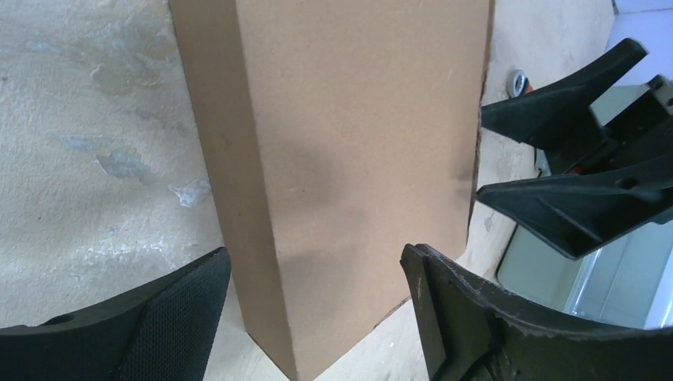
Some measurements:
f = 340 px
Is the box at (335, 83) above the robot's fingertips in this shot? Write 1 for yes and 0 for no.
1
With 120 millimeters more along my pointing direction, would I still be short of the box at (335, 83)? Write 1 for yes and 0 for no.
0
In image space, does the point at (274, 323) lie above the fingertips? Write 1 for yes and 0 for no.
0
